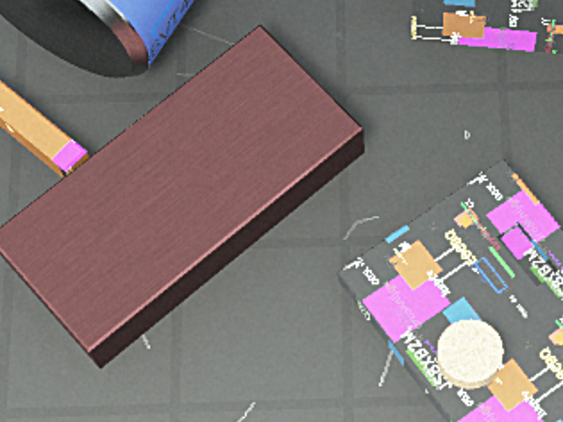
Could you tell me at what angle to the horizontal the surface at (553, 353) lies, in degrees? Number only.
0
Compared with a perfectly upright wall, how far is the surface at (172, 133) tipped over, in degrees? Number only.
90
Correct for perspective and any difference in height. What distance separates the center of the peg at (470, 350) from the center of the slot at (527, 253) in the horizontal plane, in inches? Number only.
1.7
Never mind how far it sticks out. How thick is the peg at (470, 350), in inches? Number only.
0.8
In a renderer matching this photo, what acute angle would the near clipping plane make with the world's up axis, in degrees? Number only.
67
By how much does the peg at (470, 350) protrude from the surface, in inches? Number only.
0.3
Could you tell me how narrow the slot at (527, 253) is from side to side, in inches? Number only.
0.4
